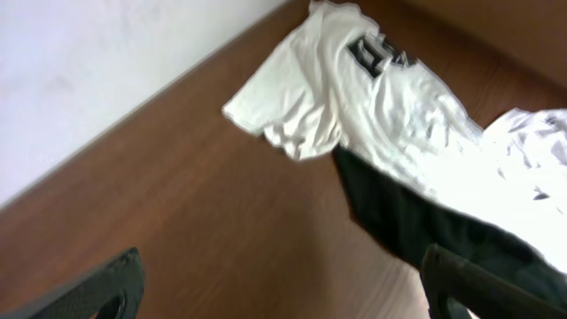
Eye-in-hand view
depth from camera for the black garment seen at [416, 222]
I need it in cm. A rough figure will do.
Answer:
37 centimetres
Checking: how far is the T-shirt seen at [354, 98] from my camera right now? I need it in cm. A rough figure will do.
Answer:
45 centimetres
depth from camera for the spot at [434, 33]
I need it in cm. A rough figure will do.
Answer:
60 centimetres
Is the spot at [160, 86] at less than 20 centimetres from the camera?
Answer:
no
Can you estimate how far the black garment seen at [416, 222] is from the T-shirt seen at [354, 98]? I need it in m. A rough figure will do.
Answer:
0.20 metres
